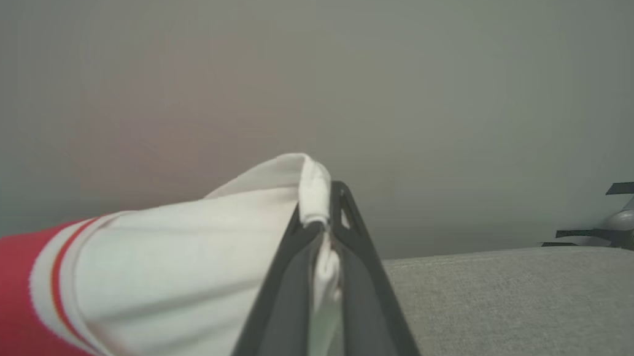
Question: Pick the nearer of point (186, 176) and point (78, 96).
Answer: point (78, 96)

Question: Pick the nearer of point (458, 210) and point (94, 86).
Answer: point (94, 86)

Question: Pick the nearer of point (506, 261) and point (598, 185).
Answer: point (506, 261)

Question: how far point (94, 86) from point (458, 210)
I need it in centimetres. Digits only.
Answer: 42.0

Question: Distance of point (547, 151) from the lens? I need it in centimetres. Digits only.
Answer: 31.1

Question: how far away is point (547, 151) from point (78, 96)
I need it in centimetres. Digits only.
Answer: 47.7

